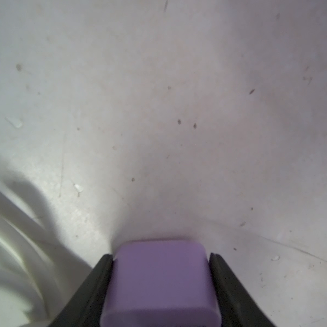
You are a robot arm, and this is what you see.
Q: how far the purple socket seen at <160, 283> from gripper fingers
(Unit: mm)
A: 19 mm
